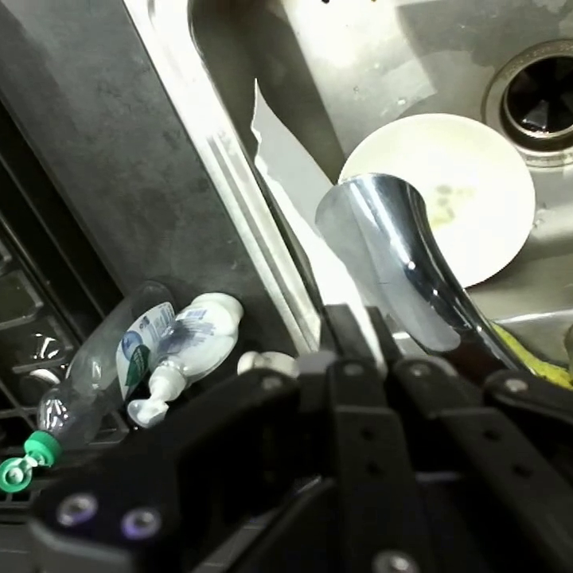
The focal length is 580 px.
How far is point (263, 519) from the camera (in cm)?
11.6
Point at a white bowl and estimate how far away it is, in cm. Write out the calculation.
Location: (438, 150)
Endpoints: (383, 126), (522, 244)
Span in the image = sqrt((522 - 383)^2 + (244 - 126)^2) = 182 px
Real span: about 16.6 cm
Distance from the camera = focal length * real span / span in the image = 580 * 16.6 / 182 = 52.9 cm
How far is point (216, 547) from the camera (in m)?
0.106
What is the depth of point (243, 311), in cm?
61.1
